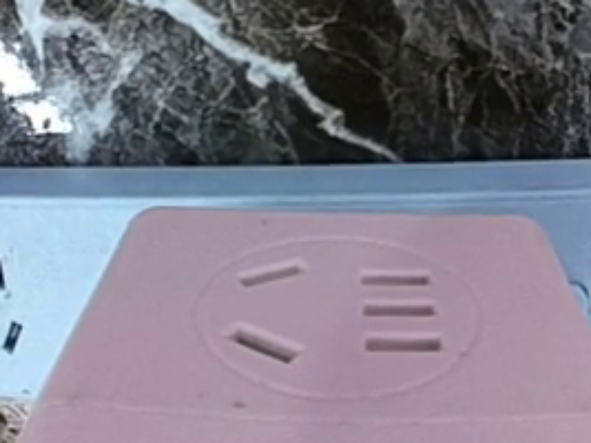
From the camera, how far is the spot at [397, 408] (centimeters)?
Approx. 6.9 cm.
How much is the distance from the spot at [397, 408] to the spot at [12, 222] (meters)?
Approx. 0.092 m.
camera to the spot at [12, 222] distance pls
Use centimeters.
Approx. 13.5 cm.
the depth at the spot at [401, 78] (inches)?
Approx. 5.7 in.
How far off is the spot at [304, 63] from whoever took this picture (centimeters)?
Approx. 14.6 cm.
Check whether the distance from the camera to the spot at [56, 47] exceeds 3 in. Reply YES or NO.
YES.
